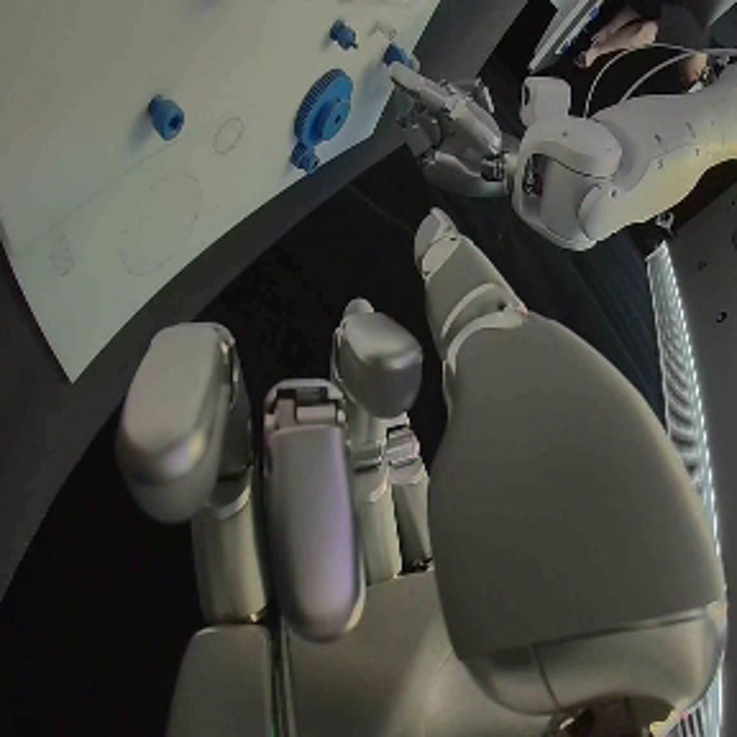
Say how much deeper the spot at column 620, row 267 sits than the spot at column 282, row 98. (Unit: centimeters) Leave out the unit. 164
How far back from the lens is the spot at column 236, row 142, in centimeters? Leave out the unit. 22
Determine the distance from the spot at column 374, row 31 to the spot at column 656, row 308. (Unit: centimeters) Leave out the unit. 260
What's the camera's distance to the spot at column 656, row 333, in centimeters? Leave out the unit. 176
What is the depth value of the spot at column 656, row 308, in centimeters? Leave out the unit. 185
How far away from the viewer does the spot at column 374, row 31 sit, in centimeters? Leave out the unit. 25
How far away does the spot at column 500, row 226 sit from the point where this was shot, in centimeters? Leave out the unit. 127
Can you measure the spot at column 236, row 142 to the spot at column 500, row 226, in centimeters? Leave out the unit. 126
